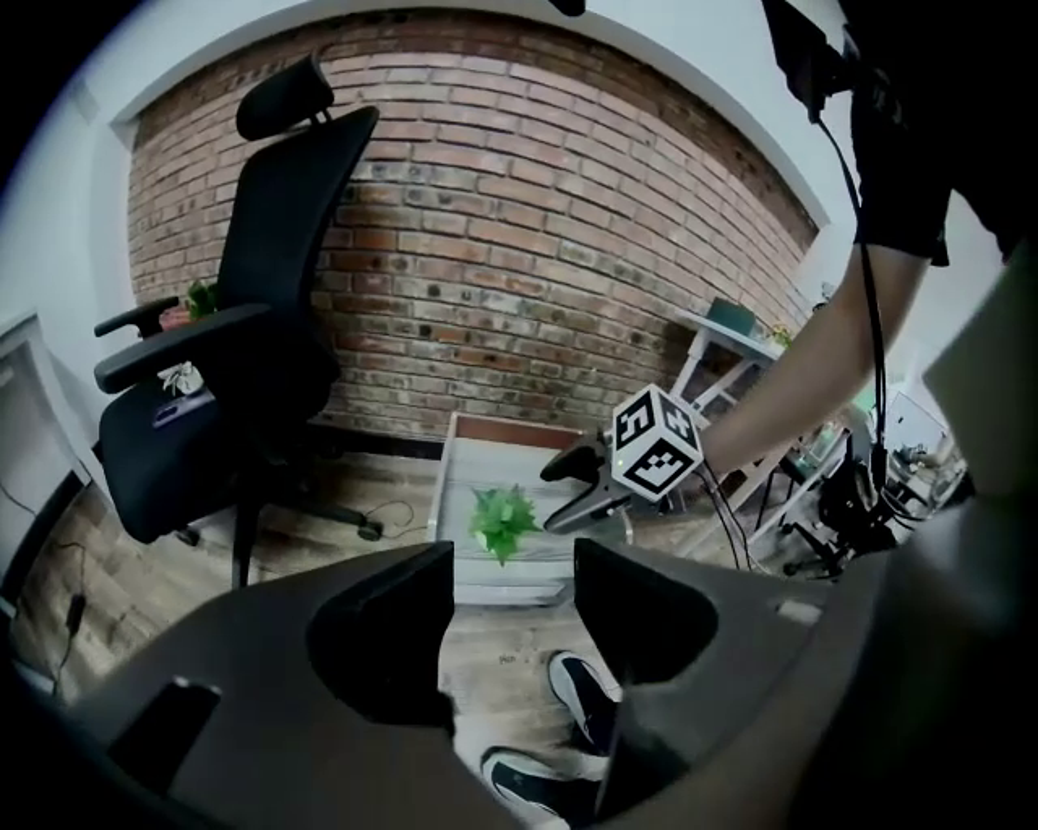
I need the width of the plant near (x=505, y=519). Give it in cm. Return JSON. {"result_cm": 8.9}
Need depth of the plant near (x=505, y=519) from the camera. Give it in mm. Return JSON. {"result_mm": 322}
